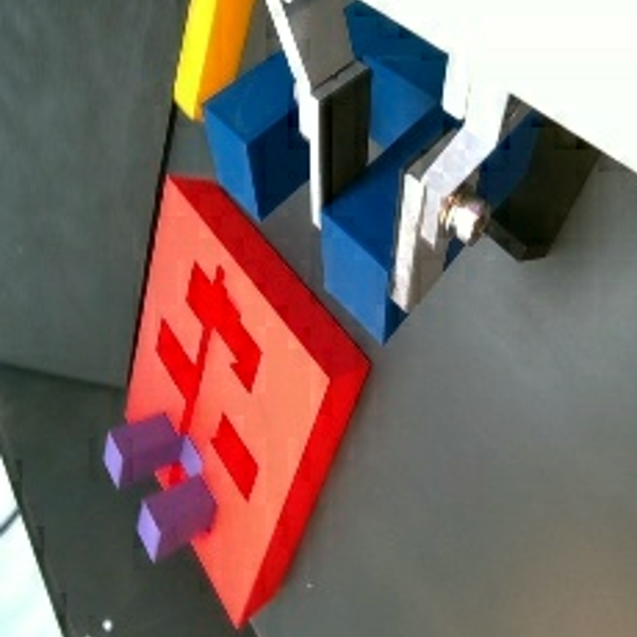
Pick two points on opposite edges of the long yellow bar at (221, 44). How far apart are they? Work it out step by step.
True size ≈ 5.3 cm
Edges: (183, 38), (243, 49)
Size in the image = √((243 − 183)² + (49 − 38)²) = 61 px
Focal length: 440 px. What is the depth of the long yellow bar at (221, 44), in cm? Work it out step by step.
Distance = focal length × true size / size in the image = 440 × 5.3 / 61 = 38.2 cm
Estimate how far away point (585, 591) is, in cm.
25.9
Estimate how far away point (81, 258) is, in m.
0.524
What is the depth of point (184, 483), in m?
0.403
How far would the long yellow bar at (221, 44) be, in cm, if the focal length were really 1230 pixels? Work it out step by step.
Distance = focal length × true size / size in the image = 1230 × 5.3 / 61 = 106.9 cm
